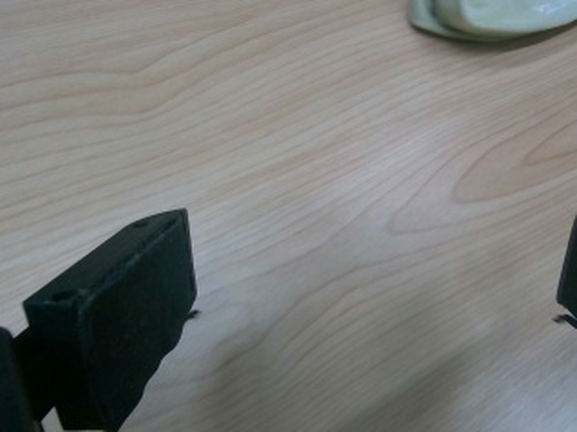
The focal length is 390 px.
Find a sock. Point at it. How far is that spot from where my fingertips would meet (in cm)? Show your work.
Where the fingertips would meet: pixel (373, 241), depth ≈ 11.4 cm
Sock: pixel (507, 17), depth ≈ 19.8 cm
Forward = object depth - fingertip depth = 19.8 - 11.4 = 8.4 cm
Right of the fingertips ≈ 7.5 cm
Down from the fingertips ≈ -10.9 cm
Total distance = √(forward² + right² + down²) = √(8.4² + 7.5² + (-10.9)²) = 15.7 cm
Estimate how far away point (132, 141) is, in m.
0.148
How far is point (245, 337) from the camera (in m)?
0.115
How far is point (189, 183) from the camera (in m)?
0.141
